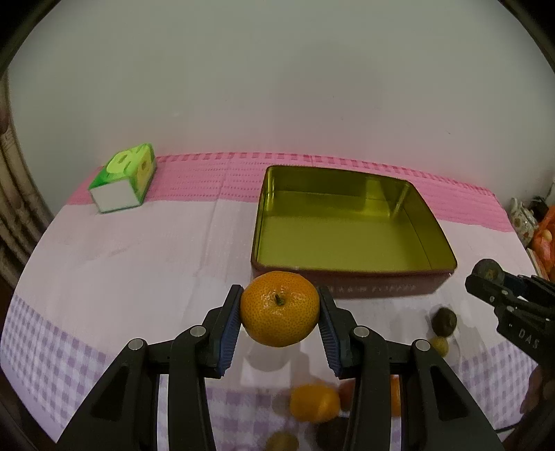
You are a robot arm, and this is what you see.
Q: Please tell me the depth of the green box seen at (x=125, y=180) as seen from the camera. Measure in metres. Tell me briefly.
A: Its depth is about 0.265 m.
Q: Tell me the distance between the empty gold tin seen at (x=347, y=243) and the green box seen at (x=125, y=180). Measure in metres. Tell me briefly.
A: Best guess: 0.342 m.
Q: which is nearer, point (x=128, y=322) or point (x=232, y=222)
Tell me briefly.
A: Closer: point (x=128, y=322)
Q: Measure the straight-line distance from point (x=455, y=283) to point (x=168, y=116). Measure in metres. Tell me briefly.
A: approx 0.586 m
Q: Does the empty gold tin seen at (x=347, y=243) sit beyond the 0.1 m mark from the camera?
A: yes
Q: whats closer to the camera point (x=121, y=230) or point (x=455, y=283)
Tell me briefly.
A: Looks like point (x=455, y=283).
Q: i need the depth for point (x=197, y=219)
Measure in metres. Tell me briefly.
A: I'd estimate 0.283 m.
